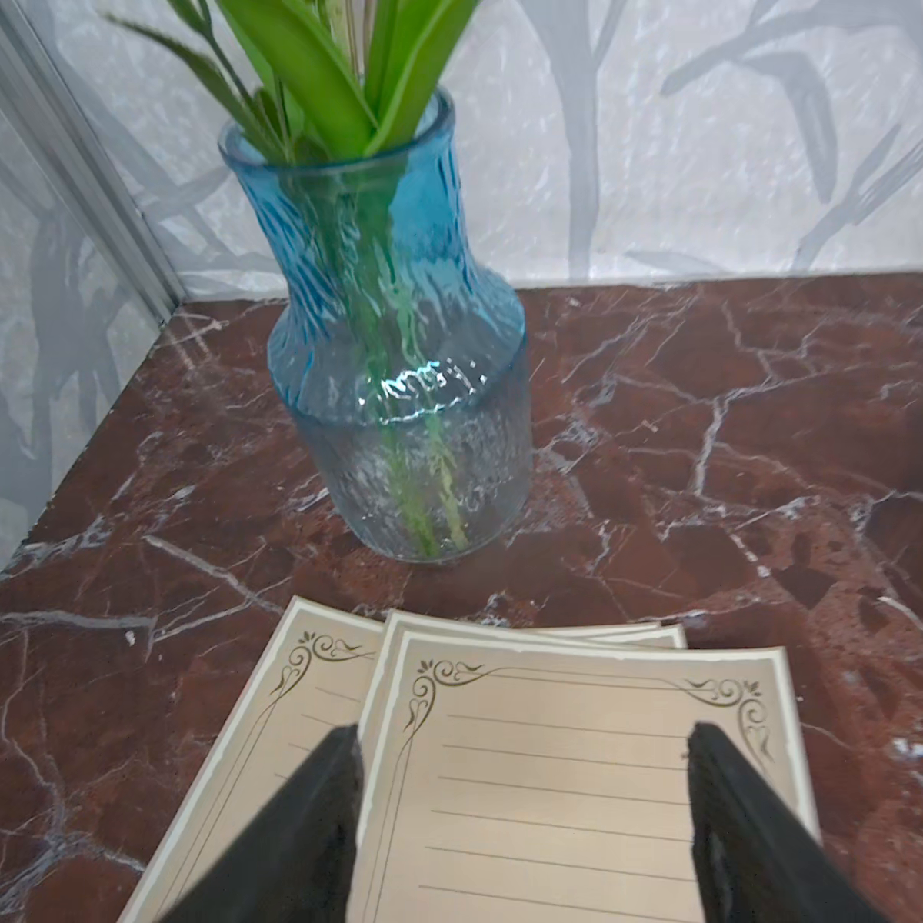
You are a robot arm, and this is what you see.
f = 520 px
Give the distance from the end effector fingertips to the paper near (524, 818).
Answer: 15.1 cm in a straight line.
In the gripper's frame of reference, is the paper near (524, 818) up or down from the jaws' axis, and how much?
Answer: Go 13.6 cm down.
